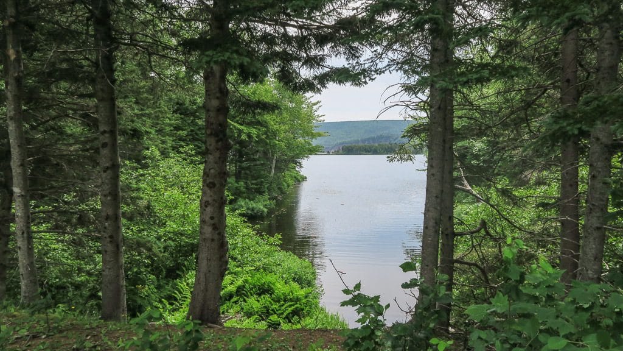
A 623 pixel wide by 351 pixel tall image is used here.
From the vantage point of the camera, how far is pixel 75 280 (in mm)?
7887

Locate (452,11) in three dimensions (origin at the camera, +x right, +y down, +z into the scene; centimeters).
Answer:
(201, -233, 527)

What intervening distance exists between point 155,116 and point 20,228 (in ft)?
35.5

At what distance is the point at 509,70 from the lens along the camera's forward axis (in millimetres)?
3859

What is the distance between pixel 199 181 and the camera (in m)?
14.1

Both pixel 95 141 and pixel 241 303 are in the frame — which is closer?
pixel 95 141

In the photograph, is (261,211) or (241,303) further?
(261,211)

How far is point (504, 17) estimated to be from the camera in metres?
4.75

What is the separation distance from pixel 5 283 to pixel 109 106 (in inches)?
163

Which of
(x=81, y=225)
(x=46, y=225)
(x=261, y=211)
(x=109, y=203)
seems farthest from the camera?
(x=261, y=211)

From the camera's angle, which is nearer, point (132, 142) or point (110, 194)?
point (110, 194)

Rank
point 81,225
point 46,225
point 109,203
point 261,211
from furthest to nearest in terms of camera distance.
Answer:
point 261,211
point 46,225
point 81,225
point 109,203

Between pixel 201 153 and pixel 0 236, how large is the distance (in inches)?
600

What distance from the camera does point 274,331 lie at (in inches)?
221

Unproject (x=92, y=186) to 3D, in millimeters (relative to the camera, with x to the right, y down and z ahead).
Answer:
(-4119, 212, 6980)

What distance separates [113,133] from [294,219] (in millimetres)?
21983

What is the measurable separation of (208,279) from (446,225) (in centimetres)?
410

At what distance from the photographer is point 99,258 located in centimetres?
873

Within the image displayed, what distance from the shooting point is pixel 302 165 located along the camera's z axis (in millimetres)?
47781

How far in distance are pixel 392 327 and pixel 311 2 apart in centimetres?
341

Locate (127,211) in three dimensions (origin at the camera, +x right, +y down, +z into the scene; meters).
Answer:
(-3.91, 0.77, 7.88)

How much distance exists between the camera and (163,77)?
719 centimetres

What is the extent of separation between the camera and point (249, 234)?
13.0 m
